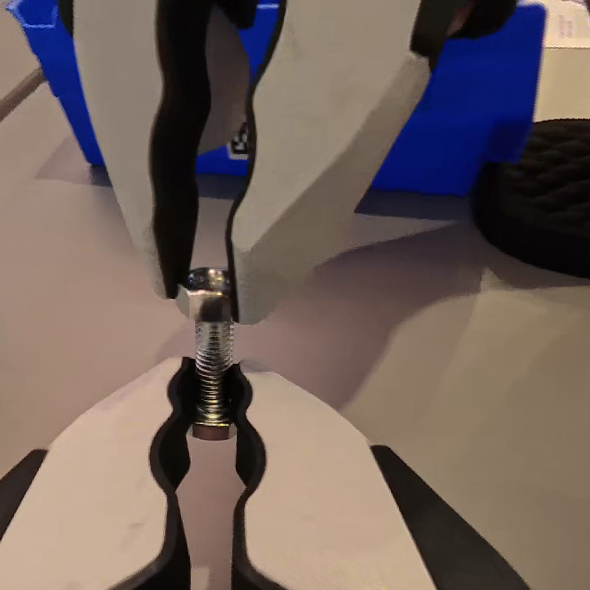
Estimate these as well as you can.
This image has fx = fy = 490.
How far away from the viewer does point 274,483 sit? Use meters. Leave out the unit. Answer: 0.082
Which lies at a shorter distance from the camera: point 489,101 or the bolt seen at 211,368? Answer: bolt seen at 211,368
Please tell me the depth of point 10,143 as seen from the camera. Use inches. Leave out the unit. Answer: 15.8
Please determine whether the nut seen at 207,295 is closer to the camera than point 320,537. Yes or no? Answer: No
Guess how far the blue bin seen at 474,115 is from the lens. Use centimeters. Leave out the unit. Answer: 30.2
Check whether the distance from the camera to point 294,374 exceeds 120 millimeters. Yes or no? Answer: Yes
